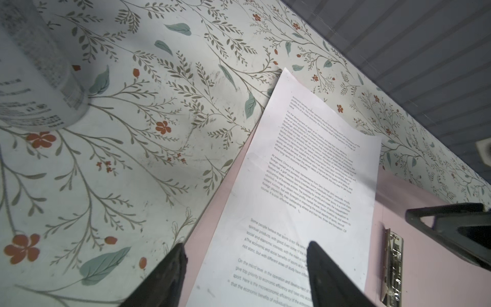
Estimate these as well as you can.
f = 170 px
The small metal clip — how far ahead of the fingertips along the approach axis? A rough figure will do.
6 centimeters.
What's the sideways correction so the jaws line up with the small metal clip? A rough figure will do.
About 20 centimeters right, I think.
